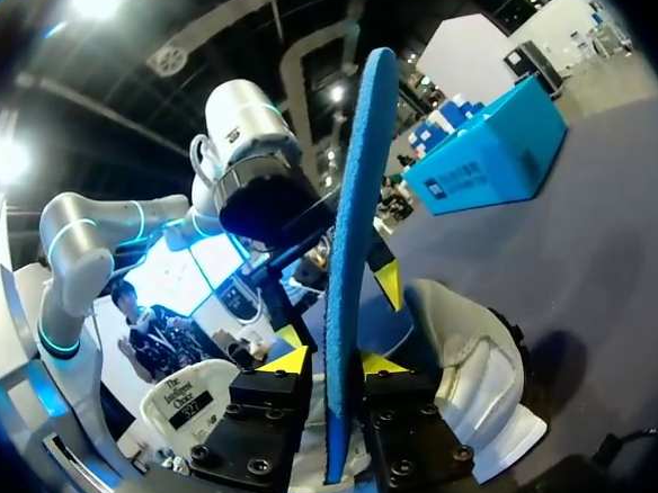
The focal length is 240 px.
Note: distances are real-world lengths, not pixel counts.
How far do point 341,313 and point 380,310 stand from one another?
35.0 centimetres

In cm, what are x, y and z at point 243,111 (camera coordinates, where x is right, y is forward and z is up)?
(-10.0, 23.5, 16.0)

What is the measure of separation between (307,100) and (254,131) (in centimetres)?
693.9

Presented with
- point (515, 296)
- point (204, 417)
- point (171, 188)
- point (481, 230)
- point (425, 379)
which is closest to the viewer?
point (425, 379)

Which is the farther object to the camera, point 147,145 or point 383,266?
point 147,145

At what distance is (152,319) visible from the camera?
1.26 metres

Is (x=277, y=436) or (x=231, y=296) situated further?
(x=231, y=296)

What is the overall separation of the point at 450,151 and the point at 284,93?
6.32m

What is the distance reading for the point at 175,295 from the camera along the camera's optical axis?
1566 millimetres

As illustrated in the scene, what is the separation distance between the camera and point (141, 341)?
1.17 metres

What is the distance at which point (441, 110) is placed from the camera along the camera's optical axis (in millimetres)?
3107

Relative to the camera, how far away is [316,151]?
729.5 cm

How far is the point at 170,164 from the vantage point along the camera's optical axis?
15.119 feet

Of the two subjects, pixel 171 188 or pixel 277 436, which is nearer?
pixel 277 436

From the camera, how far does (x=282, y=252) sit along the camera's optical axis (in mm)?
224

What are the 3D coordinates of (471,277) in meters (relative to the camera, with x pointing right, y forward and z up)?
(0.186, 0.268, -0.038)

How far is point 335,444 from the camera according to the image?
7.7 cm

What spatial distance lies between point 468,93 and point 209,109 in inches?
242.47

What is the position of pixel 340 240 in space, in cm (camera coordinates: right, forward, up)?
(0.4, 7.6, 0.2)

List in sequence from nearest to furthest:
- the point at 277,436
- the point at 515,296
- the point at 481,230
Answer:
the point at 277,436 < the point at 515,296 < the point at 481,230

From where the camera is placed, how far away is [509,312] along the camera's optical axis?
0.560 feet

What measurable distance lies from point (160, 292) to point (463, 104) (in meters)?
4.48

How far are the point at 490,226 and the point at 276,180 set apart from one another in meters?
0.34
